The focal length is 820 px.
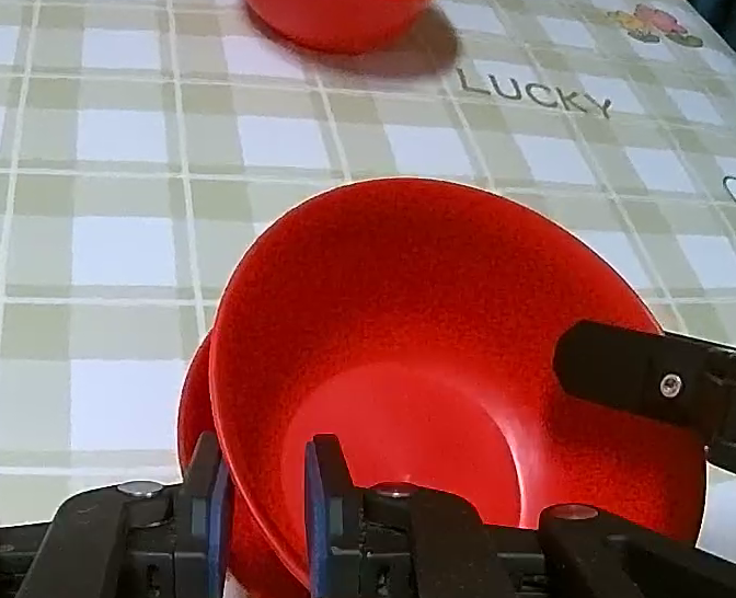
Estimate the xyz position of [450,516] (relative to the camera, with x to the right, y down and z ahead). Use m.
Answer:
(0.011, 0.028, 0.103)

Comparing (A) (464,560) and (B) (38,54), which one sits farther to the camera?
(B) (38,54)

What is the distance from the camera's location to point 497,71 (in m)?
0.426

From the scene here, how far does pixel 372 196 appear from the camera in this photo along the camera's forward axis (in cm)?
19.3

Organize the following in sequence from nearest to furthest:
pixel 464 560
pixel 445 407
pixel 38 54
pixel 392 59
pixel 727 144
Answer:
1. pixel 464 560
2. pixel 445 407
3. pixel 38 54
4. pixel 392 59
5. pixel 727 144

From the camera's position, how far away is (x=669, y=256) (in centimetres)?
36.1

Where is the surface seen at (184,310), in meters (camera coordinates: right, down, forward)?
(-0.061, 0.004, 0.270)

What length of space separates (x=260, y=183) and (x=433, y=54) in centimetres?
15.1

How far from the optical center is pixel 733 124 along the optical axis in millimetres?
467

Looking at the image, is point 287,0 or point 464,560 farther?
point 287,0

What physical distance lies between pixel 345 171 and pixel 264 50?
8.7cm

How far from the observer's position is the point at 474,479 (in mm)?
208

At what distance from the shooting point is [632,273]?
1.136 ft

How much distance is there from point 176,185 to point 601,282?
17.3 cm

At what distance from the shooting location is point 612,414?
0.201 m

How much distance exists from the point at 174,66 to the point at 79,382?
0.175 metres

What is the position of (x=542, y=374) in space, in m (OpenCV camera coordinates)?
(0.046, 0.020, 0.214)

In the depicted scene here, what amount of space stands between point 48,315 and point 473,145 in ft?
0.689

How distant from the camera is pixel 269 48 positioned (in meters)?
0.383

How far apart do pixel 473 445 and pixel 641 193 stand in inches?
8.82

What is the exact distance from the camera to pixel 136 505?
0.103 meters

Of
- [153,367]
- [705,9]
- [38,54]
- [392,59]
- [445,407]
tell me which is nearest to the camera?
[445,407]

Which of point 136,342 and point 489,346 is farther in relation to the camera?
point 136,342
